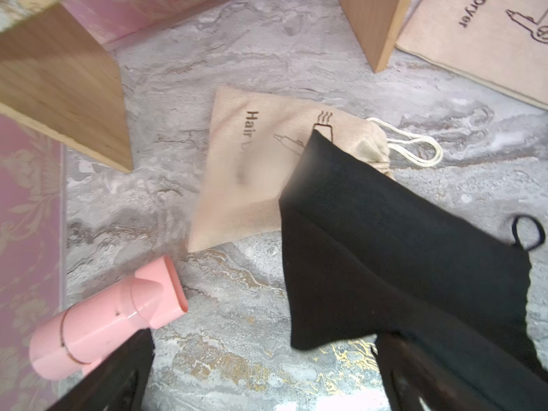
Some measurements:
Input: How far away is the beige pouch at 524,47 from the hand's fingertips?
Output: 43.4 cm
